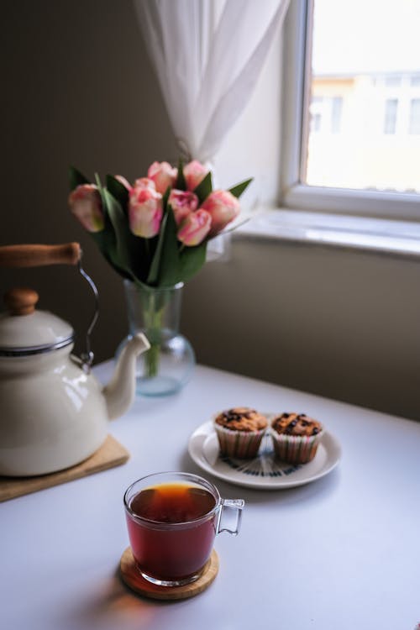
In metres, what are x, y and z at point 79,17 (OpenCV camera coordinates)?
(-0.31, -0.71, 1.59)

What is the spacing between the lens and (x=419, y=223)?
1397 millimetres

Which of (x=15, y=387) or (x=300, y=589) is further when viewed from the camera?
(x=15, y=387)

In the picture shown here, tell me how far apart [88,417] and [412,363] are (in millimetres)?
647

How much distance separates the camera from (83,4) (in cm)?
157

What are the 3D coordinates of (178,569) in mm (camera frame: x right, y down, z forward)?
(-33, 268, 705)

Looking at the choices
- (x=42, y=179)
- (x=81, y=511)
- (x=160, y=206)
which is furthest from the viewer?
(x=42, y=179)

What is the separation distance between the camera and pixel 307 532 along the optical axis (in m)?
0.80

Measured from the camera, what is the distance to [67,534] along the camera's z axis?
0.80 meters

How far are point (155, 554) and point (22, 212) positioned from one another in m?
1.43

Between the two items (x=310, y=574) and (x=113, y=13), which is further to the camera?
(x=113, y=13)

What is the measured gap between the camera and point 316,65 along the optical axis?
4.82ft

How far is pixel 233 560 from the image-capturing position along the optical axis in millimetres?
749

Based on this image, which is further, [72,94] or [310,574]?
[72,94]

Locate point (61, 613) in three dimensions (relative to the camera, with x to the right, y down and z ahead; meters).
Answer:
(-0.15, 0.30, 0.67)

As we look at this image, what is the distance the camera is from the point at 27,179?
1886 mm

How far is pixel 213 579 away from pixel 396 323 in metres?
0.69

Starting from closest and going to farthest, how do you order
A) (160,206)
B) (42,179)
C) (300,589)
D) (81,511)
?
(300,589) → (81,511) → (160,206) → (42,179)

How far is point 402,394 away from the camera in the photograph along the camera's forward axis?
4.22ft

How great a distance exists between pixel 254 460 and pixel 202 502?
217 millimetres

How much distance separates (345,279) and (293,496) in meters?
0.54

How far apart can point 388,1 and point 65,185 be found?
916 millimetres

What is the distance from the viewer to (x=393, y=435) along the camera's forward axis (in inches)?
40.7
